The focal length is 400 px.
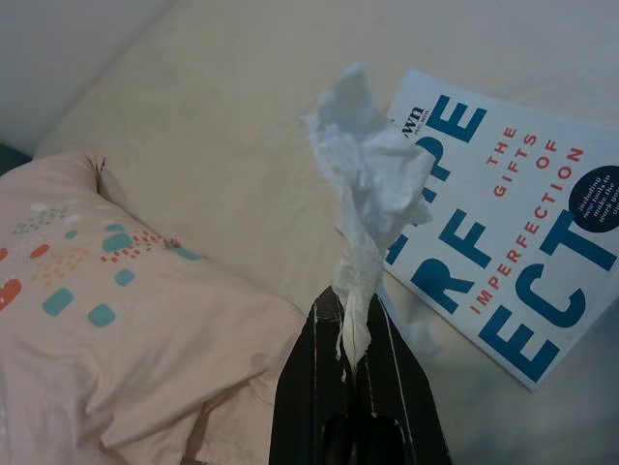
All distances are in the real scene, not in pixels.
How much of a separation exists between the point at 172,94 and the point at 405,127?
47.5 centimetres

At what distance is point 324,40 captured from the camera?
17.60 inches

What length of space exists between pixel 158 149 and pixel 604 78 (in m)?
0.547

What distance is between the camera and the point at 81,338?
1.004 feet

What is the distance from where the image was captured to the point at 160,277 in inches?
12.93

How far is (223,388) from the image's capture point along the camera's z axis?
0.957ft

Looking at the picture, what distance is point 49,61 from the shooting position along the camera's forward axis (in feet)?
2.723

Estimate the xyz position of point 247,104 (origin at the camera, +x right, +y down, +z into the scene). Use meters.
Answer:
(-0.078, -0.159, 0.495)

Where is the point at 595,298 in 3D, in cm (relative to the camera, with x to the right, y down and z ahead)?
(14.8, 3.5, 20.1)

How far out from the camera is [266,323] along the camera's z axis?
315 millimetres

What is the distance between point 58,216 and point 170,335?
25.3cm

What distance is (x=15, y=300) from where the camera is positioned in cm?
35.4

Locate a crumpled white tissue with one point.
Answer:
(363, 174)

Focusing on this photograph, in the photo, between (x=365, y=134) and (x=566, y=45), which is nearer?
(x=365, y=134)

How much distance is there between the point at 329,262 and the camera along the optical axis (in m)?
0.328

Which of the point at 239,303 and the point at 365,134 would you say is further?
the point at 239,303

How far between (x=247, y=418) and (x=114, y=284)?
0.505 ft

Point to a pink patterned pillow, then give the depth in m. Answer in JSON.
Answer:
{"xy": [107, 321], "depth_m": 0.309}

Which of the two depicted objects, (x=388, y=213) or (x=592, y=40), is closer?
(x=388, y=213)
